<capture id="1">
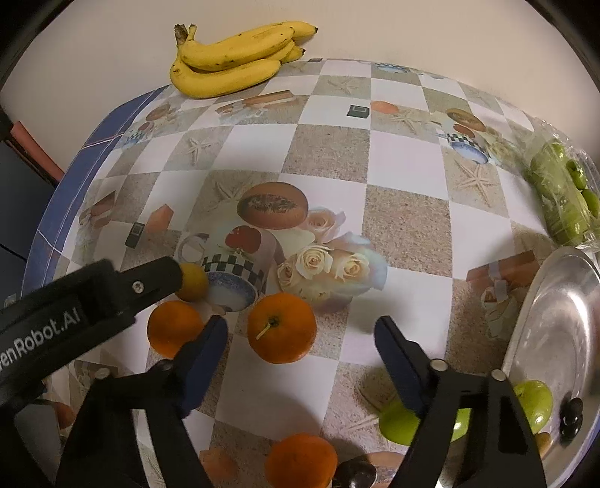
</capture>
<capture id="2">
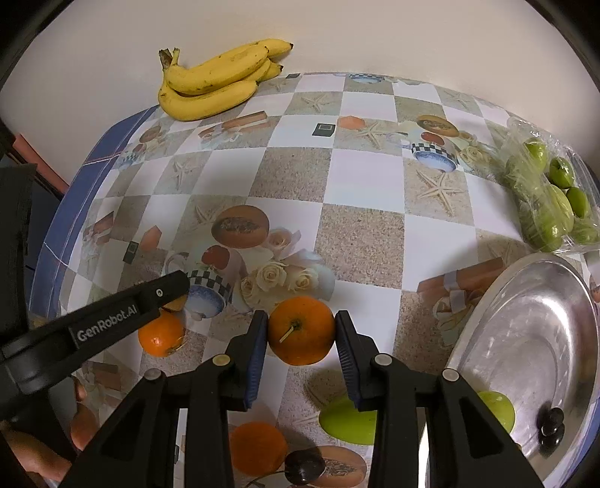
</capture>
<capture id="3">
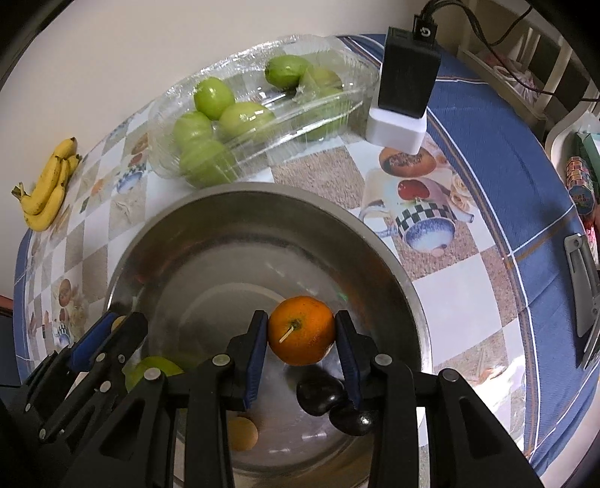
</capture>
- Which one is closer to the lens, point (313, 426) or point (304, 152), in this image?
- Point (313, 426).
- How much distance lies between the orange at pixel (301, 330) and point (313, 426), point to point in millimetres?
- 81 mm.
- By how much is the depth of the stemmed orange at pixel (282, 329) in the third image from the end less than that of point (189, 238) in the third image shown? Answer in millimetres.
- 55 mm.
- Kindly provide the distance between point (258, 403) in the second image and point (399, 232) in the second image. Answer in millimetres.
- 163 mm.
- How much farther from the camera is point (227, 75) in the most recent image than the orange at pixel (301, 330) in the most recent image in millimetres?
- 63 mm.
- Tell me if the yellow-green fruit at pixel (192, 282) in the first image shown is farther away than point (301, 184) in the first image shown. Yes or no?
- No.
